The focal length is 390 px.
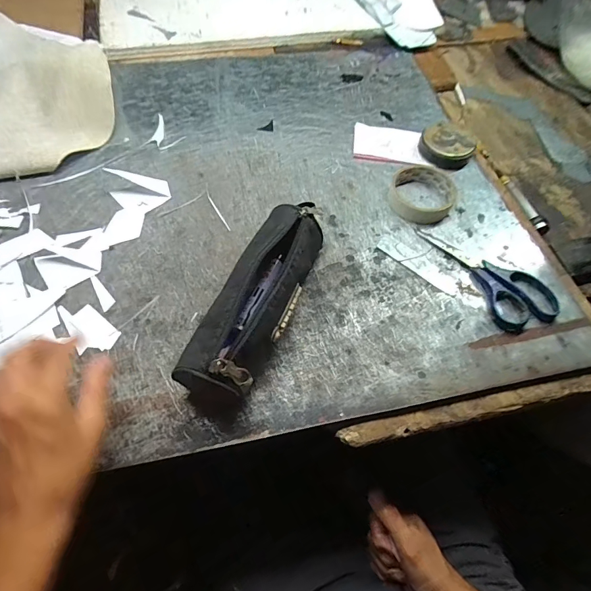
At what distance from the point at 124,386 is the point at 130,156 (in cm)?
32.8

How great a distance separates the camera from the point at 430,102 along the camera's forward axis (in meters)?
0.634

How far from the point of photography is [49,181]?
1.658 ft

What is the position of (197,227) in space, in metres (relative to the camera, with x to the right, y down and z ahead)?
(-0.121, -0.085, 0.485)

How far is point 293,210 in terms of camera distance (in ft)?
1.375

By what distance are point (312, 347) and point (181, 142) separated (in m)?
0.358

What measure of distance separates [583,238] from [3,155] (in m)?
0.767

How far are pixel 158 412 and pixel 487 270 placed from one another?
39.0 centimetres

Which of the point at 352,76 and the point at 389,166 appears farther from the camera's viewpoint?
the point at 352,76

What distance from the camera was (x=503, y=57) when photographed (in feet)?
2.427

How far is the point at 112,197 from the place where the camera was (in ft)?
1.639

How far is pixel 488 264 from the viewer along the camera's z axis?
459 millimetres

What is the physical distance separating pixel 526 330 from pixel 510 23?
72.8 cm

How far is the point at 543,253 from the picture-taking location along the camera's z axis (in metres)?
0.476

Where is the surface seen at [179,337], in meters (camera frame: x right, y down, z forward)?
(-0.122, 0.044, 0.412)

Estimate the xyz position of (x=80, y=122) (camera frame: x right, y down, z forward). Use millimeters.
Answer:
(-300, -241, 545)

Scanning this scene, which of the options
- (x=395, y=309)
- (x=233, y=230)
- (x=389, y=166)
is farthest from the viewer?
(x=389, y=166)

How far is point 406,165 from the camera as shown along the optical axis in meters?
0.557

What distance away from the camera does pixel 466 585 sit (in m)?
0.395

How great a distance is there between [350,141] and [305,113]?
91 millimetres

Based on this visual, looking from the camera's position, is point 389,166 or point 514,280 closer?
point 514,280

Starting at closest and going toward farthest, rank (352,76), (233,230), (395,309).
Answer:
(395,309), (233,230), (352,76)

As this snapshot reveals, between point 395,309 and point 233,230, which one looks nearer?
point 395,309
